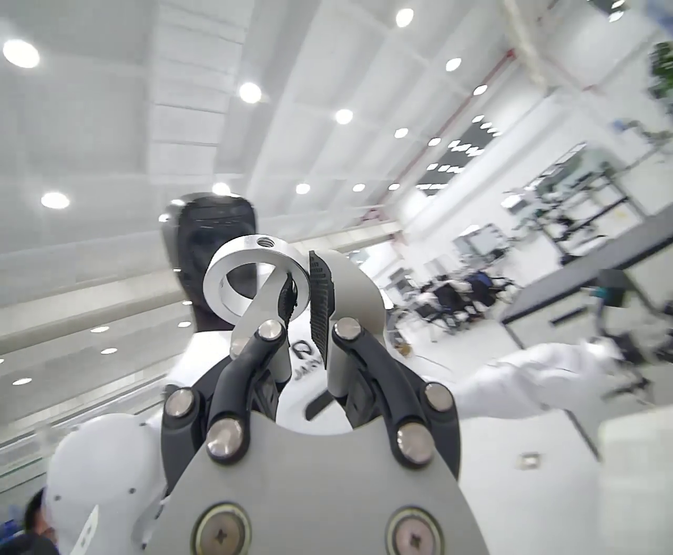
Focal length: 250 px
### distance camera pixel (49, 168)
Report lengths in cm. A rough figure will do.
272

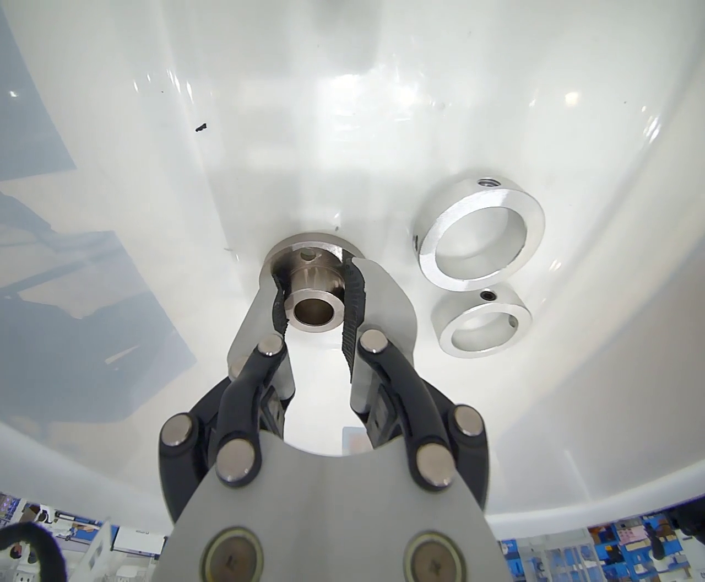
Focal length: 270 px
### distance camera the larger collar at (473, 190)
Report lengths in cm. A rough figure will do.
10

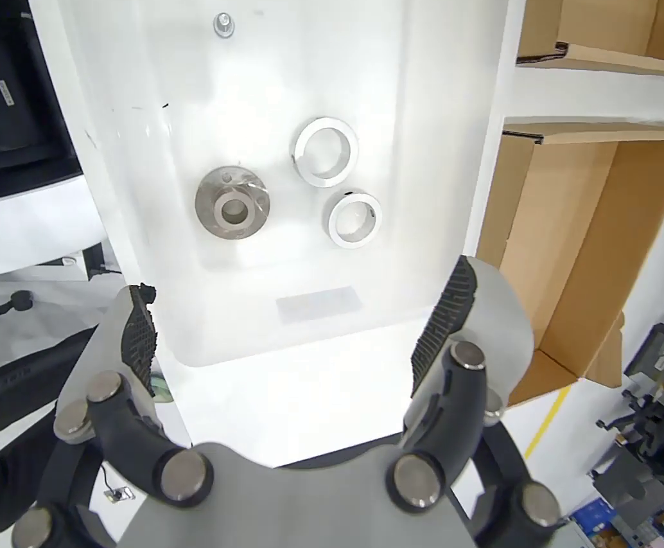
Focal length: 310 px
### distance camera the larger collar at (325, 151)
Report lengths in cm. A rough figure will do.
24

